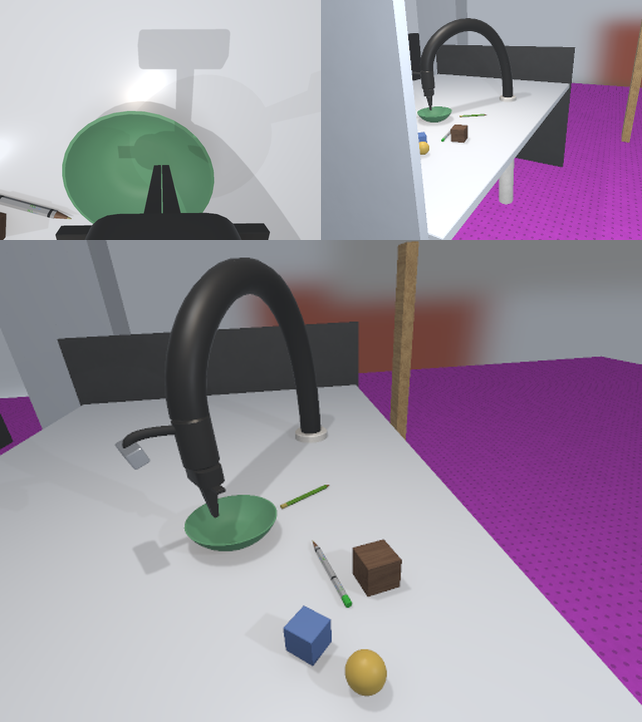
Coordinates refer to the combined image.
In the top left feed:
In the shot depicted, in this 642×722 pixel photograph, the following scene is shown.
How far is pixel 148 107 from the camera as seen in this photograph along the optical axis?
173mm

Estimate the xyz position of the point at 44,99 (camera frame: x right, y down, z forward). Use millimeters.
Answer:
(-129, -23, 173)

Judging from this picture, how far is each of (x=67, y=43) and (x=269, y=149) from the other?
24.9 cm

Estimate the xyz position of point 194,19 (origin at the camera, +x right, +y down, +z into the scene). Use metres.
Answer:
(0.032, -0.095, 0.146)

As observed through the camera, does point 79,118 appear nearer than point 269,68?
No

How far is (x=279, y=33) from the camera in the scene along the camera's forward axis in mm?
148

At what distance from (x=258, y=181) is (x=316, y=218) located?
0.10 meters

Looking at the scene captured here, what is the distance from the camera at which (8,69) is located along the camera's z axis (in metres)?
0.17

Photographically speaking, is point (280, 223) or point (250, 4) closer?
point (250, 4)

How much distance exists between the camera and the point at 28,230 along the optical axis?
0.23 meters

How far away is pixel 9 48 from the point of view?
6.25 inches

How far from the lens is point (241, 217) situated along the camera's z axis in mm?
215

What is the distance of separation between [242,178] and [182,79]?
14.5 cm

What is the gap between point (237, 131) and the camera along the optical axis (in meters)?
0.18

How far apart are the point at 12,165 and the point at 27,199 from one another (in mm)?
55

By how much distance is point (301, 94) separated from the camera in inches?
6.46

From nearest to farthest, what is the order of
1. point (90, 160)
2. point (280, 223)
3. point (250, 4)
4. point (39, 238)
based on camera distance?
point (250, 4) → point (90, 160) → point (280, 223) → point (39, 238)
